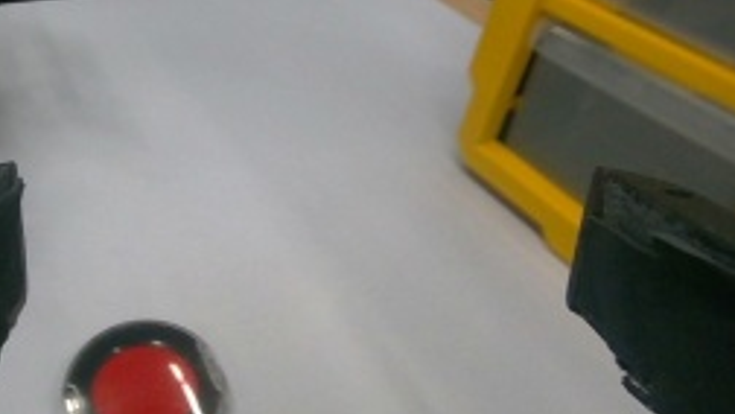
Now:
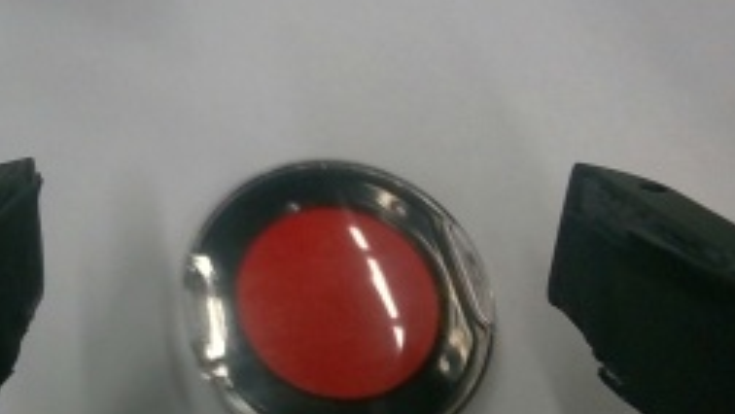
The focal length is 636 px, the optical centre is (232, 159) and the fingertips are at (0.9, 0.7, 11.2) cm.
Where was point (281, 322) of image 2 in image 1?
[116, 405]
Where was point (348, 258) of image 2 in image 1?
[150, 369]
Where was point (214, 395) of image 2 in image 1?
out of view
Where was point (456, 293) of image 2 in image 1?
[205, 378]
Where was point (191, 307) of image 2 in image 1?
[68, 407]
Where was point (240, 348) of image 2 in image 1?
out of view
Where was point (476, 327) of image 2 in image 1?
[215, 393]
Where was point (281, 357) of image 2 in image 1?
out of view
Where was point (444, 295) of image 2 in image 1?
[199, 380]
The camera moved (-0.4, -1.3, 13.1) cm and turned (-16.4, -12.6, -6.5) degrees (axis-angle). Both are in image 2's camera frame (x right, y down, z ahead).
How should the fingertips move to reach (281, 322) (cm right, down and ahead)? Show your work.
In image 1: (116, 405)
Lens distortion: small
With the camera's turn undone = (116, 405) rotated by (16.4, 12.6, 6.5) degrees = (246, 203)
Disparity in y = 203 - 322 = -119 px
Pixels from centre = 203 - 159 = 44 px
Depth = (focal length * move down - pixels from centre * move ahead) / disparity = (636 * (-1.3) - 44 * 13.1) / (-119) = (-826.8 - 576.4) / (-119) = -1403.2 / (-119) = 11.8 cm
Right of the camera = (x - centre x) * depth / focal length = (281 - 232) * 11.8 / 636 = 0.9 cm
Down from the camera = (y - centre y) * depth / focal length = (322 - 159) * 11.8 / 636 = 3.0 cm
Offset = (right, down, depth) - fingertips = (0.9, 3.0, 11.8) - (0.9, 0.7, 11.2) = (0.0, 2.3, 0.6) cm
Between the fingers? no
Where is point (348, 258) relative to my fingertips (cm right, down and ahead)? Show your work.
In image 1: (150, 369)
Lens distortion: small
With the camera's turn undone = (150, 369) rotated by (16.4, 12.6, 6.5) degrees = (280, 177)
Disparity in y = 177 - 258 = -81 px
Pixels from centre = 177 - 159 = 18 px
Depth = (focal length * move down - pixels from centre * move ahead) / disparity = (636 * (-1.3) - 18 * 13.1) / (-81) = (-826.8 - 235.8) / (-81) = -1062.6 / (-81) = 13.1 cm
Right of the camera = (x - centre x) * depth / focal length = (348 - 232) * 13.1 / 636 = 2.4 cm
Down from the camera = (y - centre y) * depth / focal length = (258 - 159) * 13.1 / 636 = 2.0 cm
Offset = (right, down, depth) - fingertips = (2.4, 2.0, 13.1) - (0.9, 0.7, 11.2) = (1.5, 1.3, 1.9) cm
Between the fingers? no
